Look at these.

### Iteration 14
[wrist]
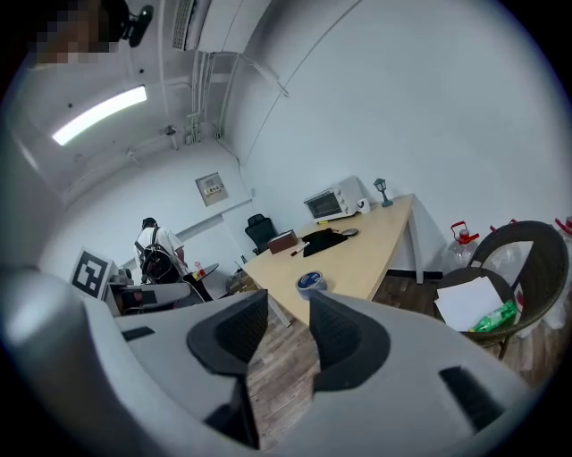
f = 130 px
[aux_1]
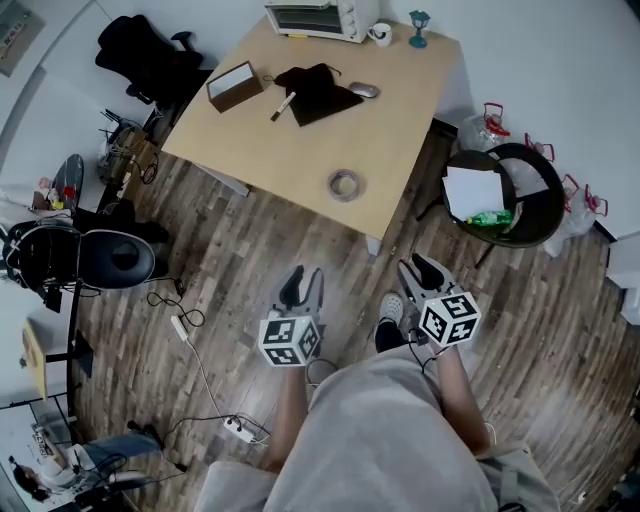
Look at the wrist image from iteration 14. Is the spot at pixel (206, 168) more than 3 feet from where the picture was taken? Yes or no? yes
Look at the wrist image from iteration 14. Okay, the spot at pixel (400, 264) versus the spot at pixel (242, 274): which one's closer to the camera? Going with the spot at pixel (400, 264).

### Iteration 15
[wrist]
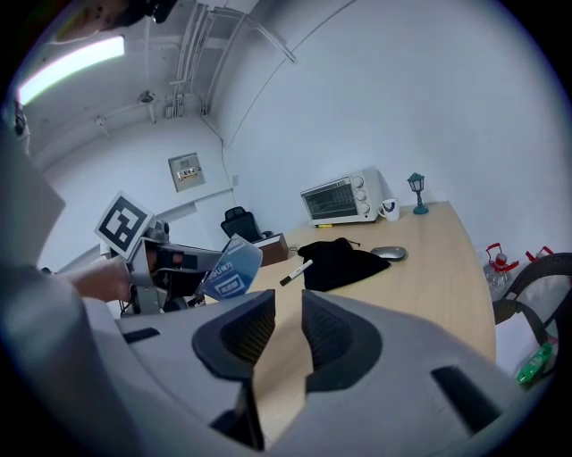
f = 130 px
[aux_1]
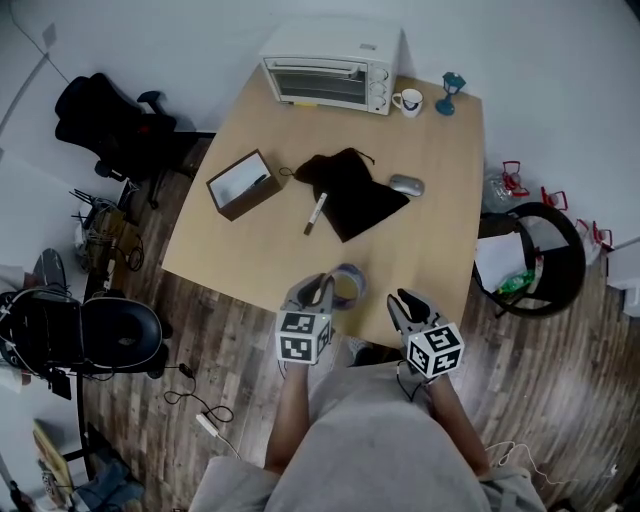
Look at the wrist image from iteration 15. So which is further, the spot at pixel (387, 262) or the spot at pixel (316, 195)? The spot at pixel (316, 195).
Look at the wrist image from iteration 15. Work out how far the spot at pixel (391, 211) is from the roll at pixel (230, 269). ~2.1 feet
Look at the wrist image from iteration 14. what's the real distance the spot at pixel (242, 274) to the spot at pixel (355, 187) 6.9 feet
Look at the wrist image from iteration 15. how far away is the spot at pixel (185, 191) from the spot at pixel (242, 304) About 7.6 feet, straight-line.
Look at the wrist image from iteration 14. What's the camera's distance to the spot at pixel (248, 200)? Depth: 8.6 feet.
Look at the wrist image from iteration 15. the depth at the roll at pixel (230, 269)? 0.5 feet.
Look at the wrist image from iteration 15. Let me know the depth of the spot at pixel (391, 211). Depth: 1.7 feet.
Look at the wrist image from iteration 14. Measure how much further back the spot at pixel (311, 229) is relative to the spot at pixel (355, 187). by 0.7 feet
